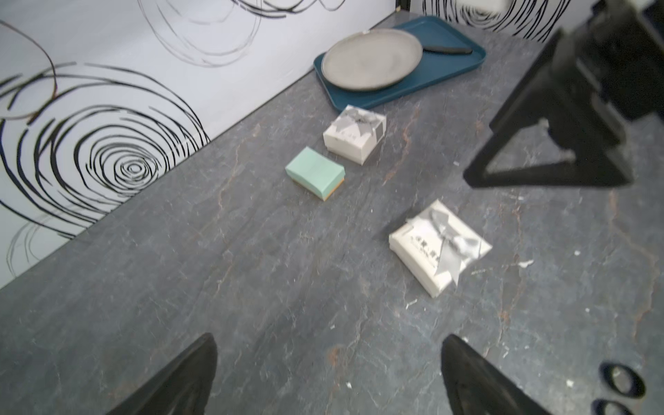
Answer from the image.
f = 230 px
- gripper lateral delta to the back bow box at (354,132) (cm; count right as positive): 3.9
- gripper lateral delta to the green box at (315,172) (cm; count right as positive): -2.1
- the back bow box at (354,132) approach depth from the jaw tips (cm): 30.9
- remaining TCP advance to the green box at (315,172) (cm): 26.9
